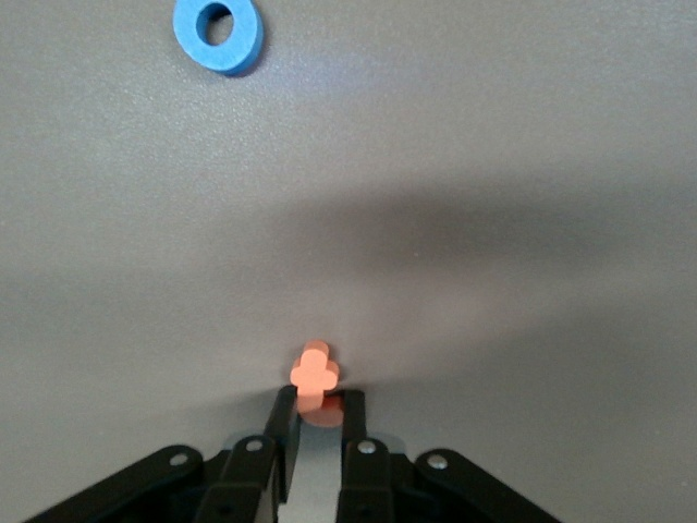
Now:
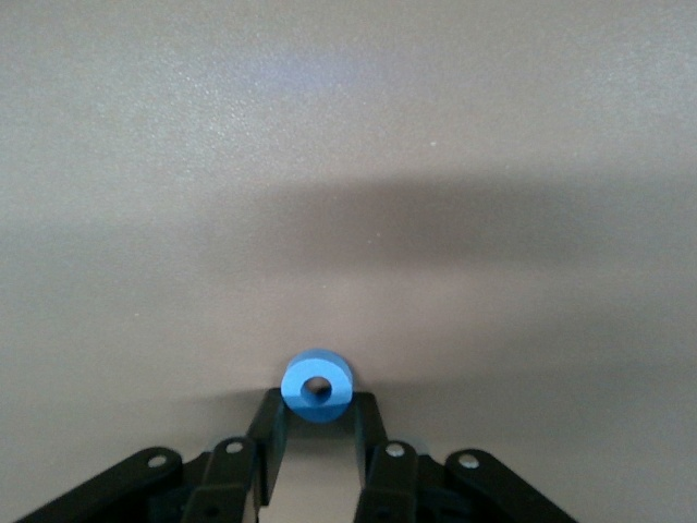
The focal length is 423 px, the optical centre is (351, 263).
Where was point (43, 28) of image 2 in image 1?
out of view
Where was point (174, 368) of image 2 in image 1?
[79, 42]
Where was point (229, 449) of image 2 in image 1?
on the gripper
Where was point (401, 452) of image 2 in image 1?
on the gripper
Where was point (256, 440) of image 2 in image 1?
on the gripper
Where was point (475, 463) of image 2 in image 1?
on the gripper
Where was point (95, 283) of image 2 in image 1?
out of view
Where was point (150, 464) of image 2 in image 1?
on the gripper
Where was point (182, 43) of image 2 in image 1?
out of view
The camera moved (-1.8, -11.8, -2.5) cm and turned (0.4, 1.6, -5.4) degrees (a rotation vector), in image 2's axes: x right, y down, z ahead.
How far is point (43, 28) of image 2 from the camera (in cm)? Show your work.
In image 1: out of view, so can't triangulate
Estimated depth: about 13.3 cm
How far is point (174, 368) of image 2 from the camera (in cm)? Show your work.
In image 1: (79, 42)
Lens distortion: small
Corrected for the turn = (79, 42) rotated by (-0.4, -1.6, 5.4) degrees = (85, 16)
Shift in y = 16 - 368 = -352 px
Pixels from centre = 16 - 263 = -247 px
Depth = (focal length * move down - pixels from centre * move ahead) / shift = (423 * (-11.8) - (-247) * (-2.5)) / (-352) = (-4991.4 - 617.5) / (-352) = -5608.9 / (-352) = 15.9 cm
